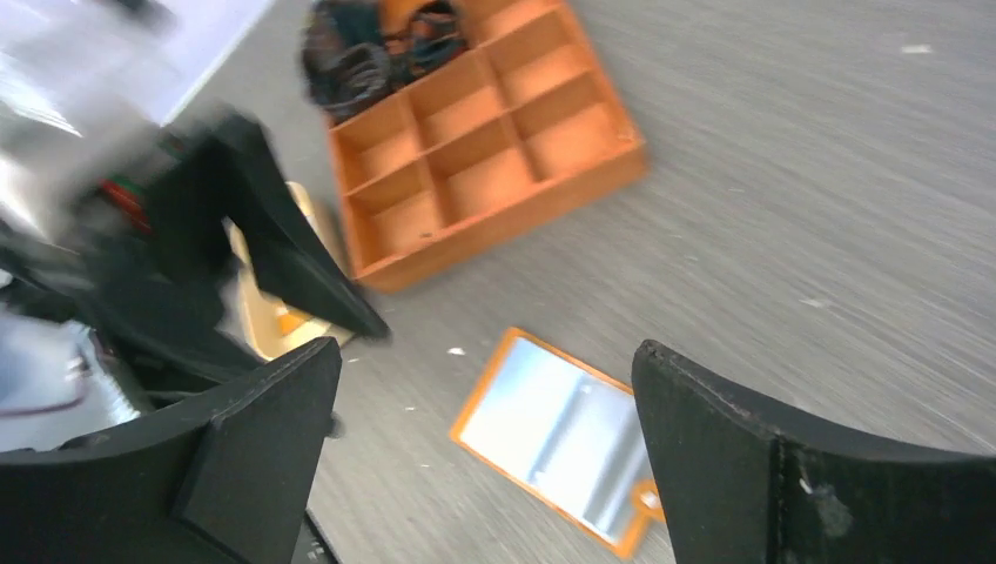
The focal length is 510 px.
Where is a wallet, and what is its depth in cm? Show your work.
Location: (564, 435)
Endpoints: (535, 495), (616, 380)
Apparent size = √((616 - 535)² + (495 - 380)²) = 141 px
Real size ≈ 10.3 cm
Depth = focal length × real size / apparent size = 510 × 10.3 / 141 = 37.3 cm
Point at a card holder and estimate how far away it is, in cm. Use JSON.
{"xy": [261, 315], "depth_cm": 50.0}
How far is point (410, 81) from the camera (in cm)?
50.0
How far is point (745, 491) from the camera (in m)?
0.08
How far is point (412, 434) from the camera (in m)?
0.43
